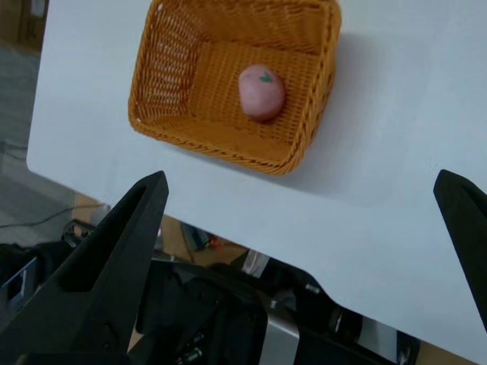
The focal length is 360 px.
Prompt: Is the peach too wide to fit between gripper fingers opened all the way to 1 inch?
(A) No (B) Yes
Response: (B) Yes

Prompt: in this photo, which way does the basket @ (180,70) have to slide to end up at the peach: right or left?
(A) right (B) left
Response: (A) right

